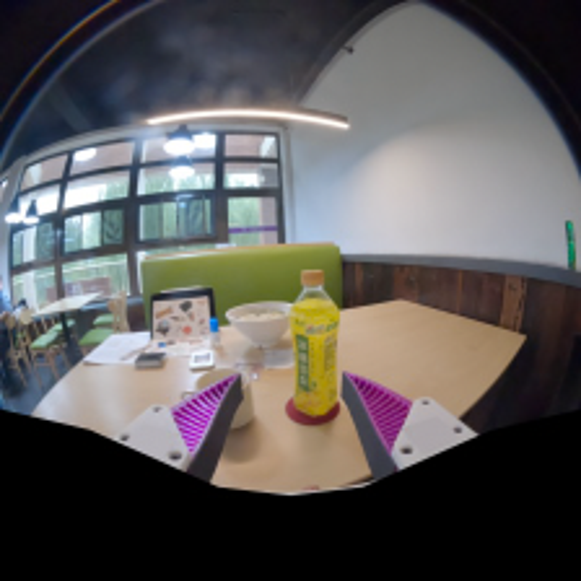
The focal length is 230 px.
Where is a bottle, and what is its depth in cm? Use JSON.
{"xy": [312, 315], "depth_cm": 28.1}
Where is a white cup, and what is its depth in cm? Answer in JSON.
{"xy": [245, 413], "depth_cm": 29.3}
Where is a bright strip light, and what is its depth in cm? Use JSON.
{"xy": [338, 123], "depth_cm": 113.3}
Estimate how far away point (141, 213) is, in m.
2.560
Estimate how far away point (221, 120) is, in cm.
256.3
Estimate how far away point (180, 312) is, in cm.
74.6
